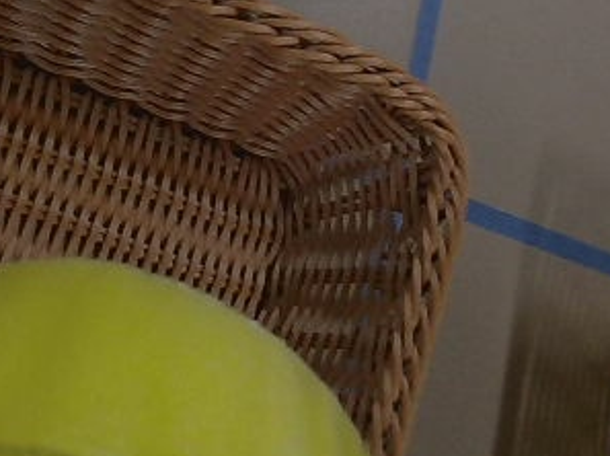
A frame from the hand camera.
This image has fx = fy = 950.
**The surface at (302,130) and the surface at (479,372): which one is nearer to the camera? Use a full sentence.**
Between the surface at (479,372) and the surface at (302,130), the nearer to the camera turns out to be the surface at (302,130).

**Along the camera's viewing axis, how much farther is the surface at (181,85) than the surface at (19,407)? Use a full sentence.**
The distance from the camera to the surface at (181,85) exceeds that to the surface at (19,407) by 22.9 cm.

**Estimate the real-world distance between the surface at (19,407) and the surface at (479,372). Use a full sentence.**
The real-world distance between the surface at (19,407) and the surface at (479,372) is approximately 32.6 cm.

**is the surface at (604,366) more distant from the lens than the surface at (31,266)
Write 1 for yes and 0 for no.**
1

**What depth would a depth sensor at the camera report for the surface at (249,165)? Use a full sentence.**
The camera sees the surface at (249,165) at a depth of 35.6 cm.

